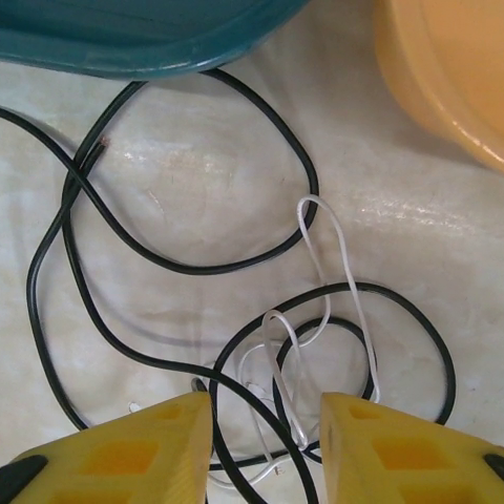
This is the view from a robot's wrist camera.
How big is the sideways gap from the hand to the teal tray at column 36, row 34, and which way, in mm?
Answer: 44 mm to the left
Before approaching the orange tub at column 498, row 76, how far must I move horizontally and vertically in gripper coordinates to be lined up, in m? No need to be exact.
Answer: 0.08 m to the right and 0.07 m up
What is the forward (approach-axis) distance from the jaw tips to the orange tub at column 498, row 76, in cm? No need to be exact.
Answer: ~8 cm
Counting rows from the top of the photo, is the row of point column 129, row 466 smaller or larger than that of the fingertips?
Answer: larger
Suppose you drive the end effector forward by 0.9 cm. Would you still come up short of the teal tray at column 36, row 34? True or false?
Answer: true
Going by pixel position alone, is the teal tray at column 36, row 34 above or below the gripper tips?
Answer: above
